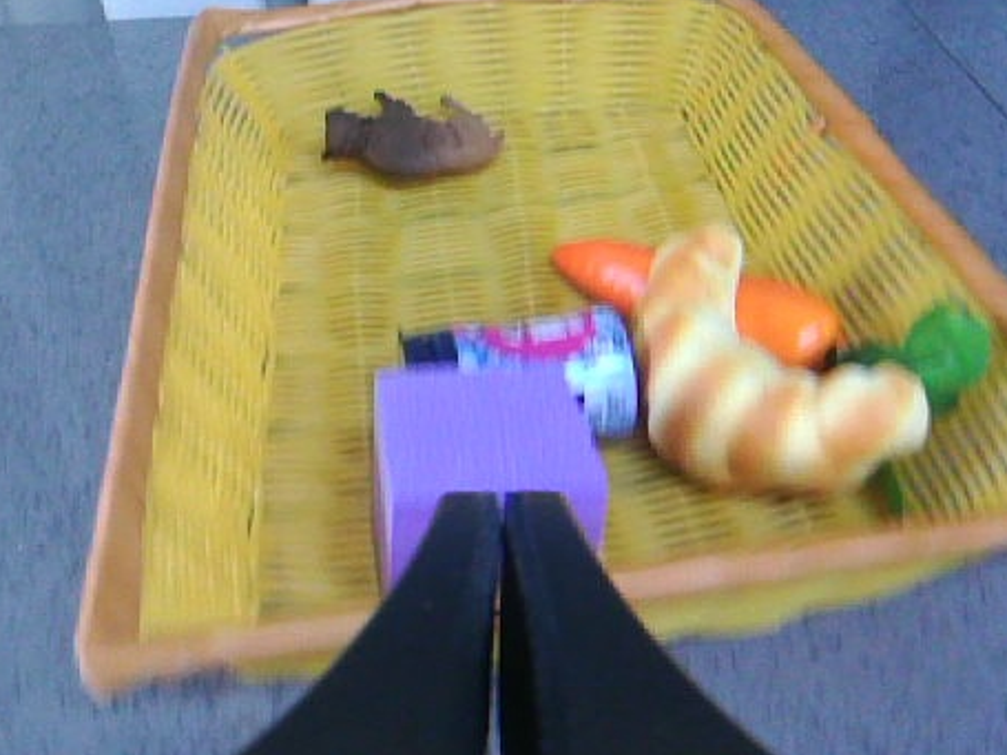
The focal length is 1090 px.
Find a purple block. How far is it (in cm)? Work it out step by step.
Location: (490, 430)
Opposite edges: (377, 481), (601, 456)
Apparent size = sqrt((601 - 377)^2 + (481 - 456)^2) = 225 px
True size ≈ 6.4 cm
Distance = focal length * true size / apparent size = 1090 * 6.4 / 225 = 31.0 cm
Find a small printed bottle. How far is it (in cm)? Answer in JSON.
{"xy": [587, 342], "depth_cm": 37.3}
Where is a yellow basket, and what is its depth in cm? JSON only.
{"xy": [656, 105], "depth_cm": 58.6}
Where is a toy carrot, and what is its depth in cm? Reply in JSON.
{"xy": [780, 315], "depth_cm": 38.8}
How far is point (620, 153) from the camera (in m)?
0.552
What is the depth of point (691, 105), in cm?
57.6
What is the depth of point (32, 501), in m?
0.395
